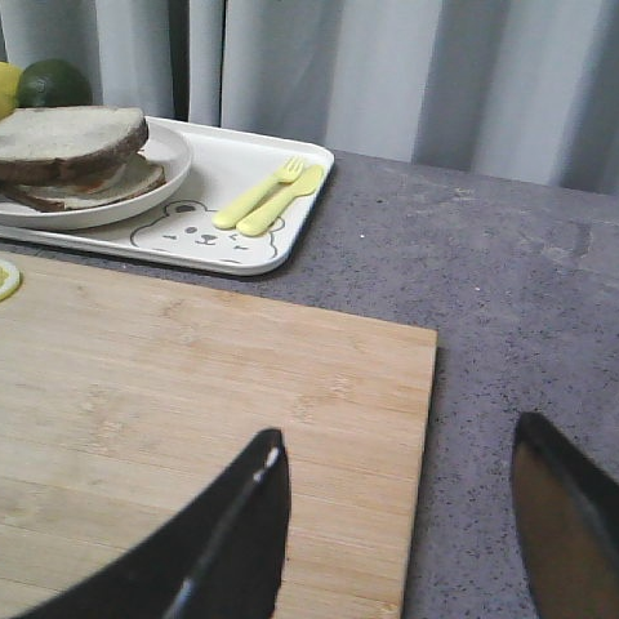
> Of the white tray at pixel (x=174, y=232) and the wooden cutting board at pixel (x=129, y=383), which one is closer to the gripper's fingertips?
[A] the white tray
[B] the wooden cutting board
B
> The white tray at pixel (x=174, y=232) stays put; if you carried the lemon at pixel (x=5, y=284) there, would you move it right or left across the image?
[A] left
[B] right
B
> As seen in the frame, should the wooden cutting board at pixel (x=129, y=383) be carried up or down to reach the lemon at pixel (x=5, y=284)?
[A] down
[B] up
B
